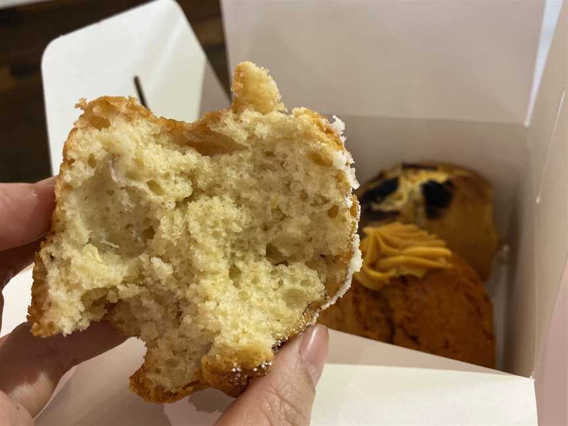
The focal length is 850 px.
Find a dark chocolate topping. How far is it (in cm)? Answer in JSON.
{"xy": [436, 196], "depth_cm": 40.9}
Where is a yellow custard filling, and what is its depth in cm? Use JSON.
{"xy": [399, 254], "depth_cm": 37.4}
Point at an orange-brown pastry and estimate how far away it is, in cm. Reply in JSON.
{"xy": [417, 297], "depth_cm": 36.5}
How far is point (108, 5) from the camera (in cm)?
54.5
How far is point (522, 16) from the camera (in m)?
0.369
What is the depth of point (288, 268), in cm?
27.6
